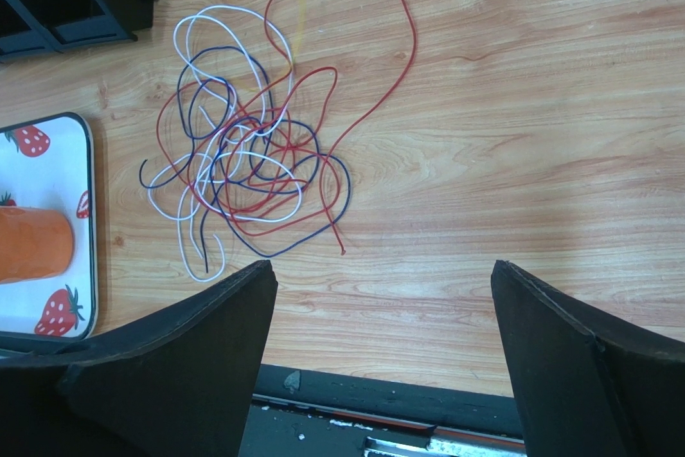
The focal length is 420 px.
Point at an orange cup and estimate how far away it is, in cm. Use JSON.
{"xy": [20, 245], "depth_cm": 43.9}
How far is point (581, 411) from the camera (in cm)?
8.1
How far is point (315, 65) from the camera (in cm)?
36.1
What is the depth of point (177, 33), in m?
0.43
